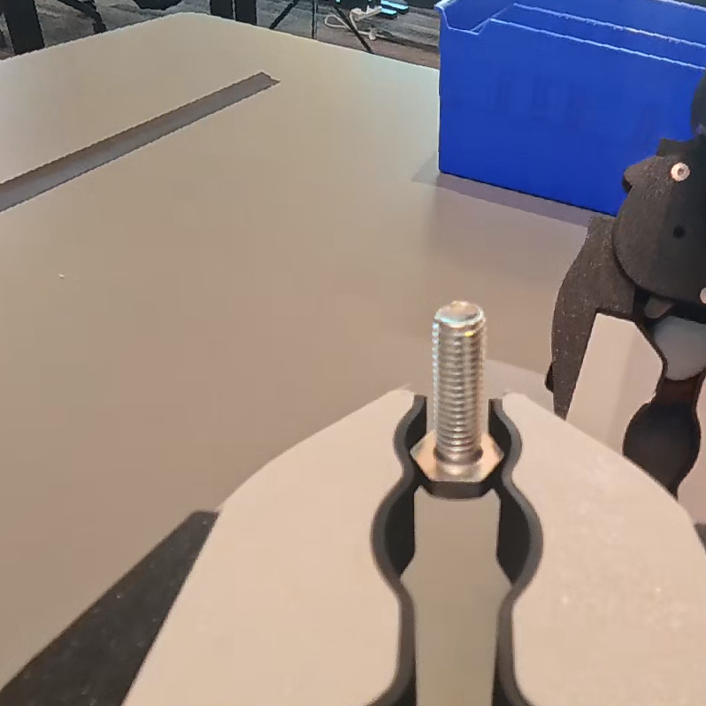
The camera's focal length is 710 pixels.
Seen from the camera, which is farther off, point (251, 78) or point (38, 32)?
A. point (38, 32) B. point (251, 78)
A.

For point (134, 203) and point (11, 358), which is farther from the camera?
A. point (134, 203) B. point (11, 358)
A.

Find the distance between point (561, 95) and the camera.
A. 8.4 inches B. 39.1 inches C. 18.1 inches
C.

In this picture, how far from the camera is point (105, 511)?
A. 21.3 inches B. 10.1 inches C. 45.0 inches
B.

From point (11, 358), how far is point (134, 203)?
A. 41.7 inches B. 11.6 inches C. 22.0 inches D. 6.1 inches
D.

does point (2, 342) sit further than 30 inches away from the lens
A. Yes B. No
B.

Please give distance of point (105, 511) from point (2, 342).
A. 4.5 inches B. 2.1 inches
A.

